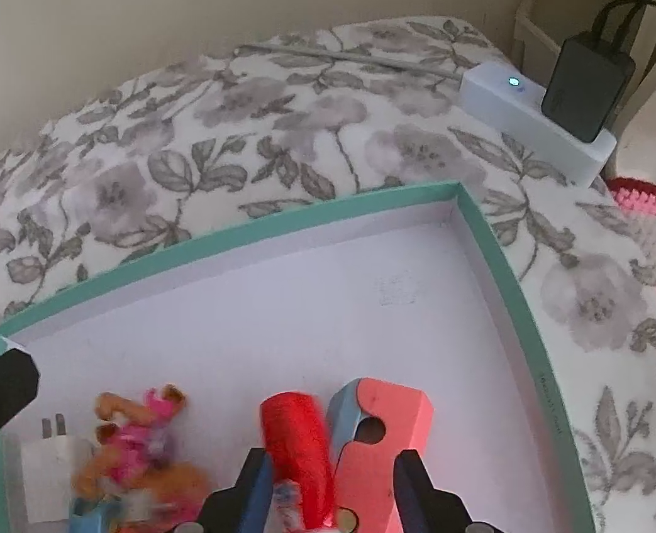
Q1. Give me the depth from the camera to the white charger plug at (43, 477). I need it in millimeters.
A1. 128 millimeters

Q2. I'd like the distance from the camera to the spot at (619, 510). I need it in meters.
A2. 0.120 meters

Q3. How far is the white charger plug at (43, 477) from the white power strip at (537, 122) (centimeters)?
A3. 35.3 centimeters

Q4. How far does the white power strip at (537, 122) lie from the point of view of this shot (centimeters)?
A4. 22.3 centimeters

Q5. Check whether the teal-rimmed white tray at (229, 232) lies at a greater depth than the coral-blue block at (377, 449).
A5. Yep

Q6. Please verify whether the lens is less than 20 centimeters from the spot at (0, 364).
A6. Yep

